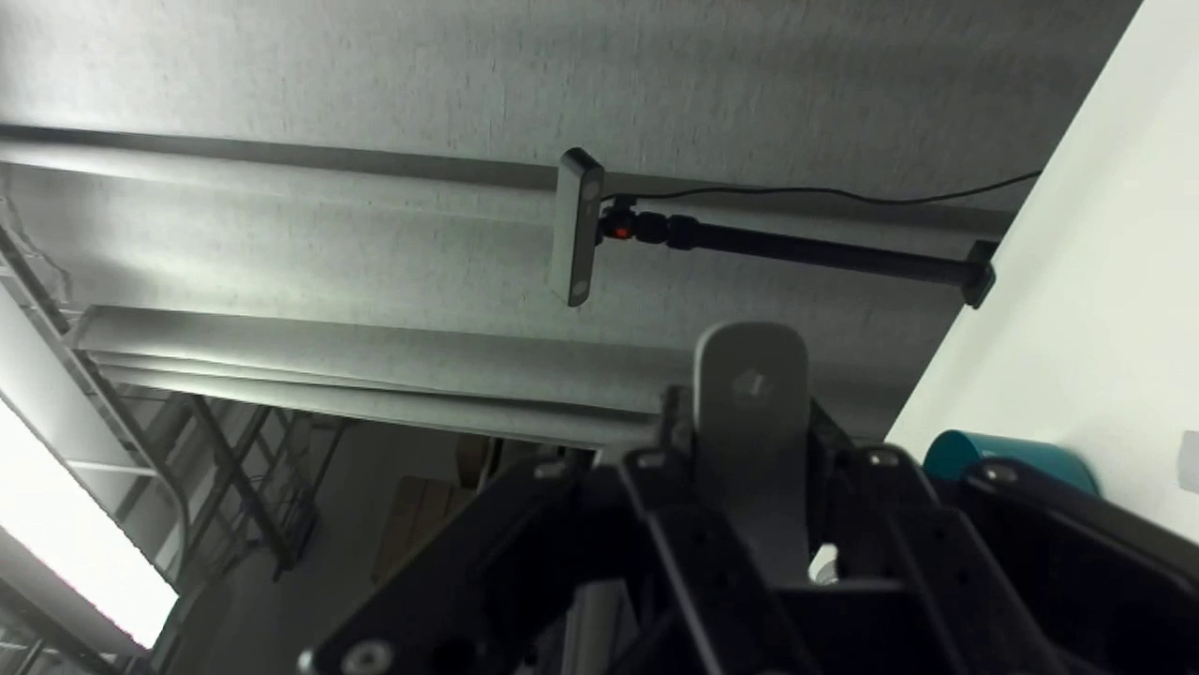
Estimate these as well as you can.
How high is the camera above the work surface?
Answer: It's 346 millimetres up.
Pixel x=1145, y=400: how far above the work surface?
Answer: It's 0 millimetres up.
